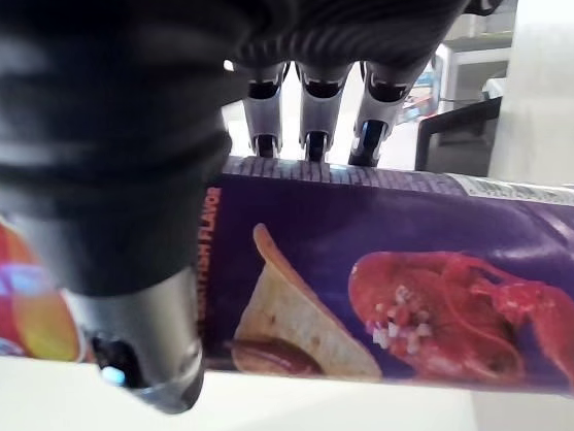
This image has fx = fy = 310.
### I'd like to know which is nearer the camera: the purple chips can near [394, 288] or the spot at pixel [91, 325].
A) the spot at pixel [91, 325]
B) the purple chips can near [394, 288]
A

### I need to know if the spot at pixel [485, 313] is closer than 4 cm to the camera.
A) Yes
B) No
B

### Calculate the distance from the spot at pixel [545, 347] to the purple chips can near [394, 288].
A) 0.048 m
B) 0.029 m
A

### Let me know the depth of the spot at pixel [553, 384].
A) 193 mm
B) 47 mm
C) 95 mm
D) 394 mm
C

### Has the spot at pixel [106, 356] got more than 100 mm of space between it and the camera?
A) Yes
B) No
B

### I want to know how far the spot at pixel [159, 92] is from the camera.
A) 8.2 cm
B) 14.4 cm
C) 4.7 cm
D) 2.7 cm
C

